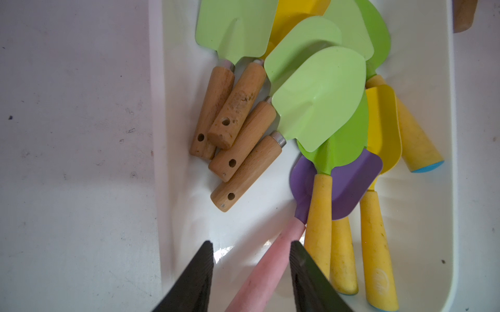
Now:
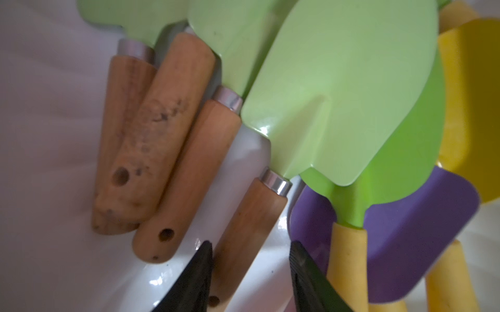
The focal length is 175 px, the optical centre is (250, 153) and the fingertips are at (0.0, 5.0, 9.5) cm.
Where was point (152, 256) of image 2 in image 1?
[223, 172]
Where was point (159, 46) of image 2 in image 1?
[237, 65]
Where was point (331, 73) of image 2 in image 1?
[316, 92]
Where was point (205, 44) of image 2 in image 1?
[264, 70]
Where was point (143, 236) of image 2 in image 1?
[220, 160]
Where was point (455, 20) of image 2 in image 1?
[376, 83]
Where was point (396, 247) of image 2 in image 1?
[346, 190]
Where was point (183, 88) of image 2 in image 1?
[254, 88]
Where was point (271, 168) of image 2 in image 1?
[278, 131]
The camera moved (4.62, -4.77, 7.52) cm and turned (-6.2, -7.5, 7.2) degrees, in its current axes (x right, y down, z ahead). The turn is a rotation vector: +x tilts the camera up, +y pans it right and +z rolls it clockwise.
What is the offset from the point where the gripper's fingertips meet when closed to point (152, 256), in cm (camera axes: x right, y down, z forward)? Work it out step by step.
Match in image 1: (223, 172)
Lens distortion: small
Corrected for the turn = (223, 172) rotated by (6.2, 7.5, -7.2) degrees = (248, 155)
Shift in y = 155 - 256 = -101 px
Pixels from centre = 155 - 153 = 2 px
Depth = (focal length × move down - pixels from centre × move ahead) / shift = (175 × (-4.77) - 2 × 7.52) / (-101) = (-834.75 - 15.04) / (-101) = -849.79 / (-101) = 8.4 cm
Right of the camera ≈ -4.7 cm
Down from the camera ≈ 4.7 cm
From the fingertips = (right, down, depth) - fingertips = (-4.7, 4.7, 8.4) - (0.0, 5.0, 9.5) = (-4.7, -0.3, -1.1) cm
Would closing now pinch that exact spot? maybe
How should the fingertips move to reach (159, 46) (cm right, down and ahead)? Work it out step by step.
Match in image 1: (237, 65)
Lens distortion: small
Corrected for the turn = (237, 65) rotated by (6.2, 7.5, -7.2) degrees = (247, 41)
Shift in x = 247 - 159 = 88 px
Pixels from centre = 247 - 250 = -3 px
Depth = (focal length × move right - pixels from centre × move ahead) / shift = (175 × 4.62 - (-3) × 7.52) / 88 = (808.5 - (-22.56)) / 88 = 831.06 / 88 = 9.4 cm
Right of the camera ≈ -4.9 cm
Down from the camera ≈ -5.5 cm
From the fingertips = (right, down, depth) - fingertips = (-4.9, -5.5, 9.4) - (0.0, 5.0, 9.5) = (-4.9, -10.5, -0.1) cm
Would closing now pinch that exact spot? no
